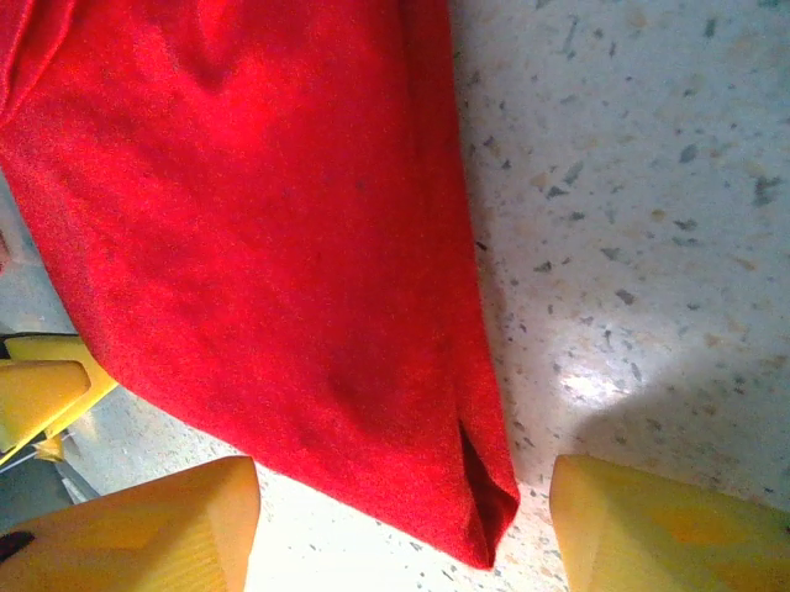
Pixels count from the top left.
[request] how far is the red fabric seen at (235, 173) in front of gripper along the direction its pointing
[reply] It's 4.9 centimetres.
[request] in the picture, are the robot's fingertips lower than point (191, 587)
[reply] No.
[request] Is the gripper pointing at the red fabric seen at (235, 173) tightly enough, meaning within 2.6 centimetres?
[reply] No.
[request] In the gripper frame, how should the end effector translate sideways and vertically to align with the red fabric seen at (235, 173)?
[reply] Shift 4.1 centimetres left and 4.8 centimetres up.
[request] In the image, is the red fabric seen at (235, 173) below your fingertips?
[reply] No.
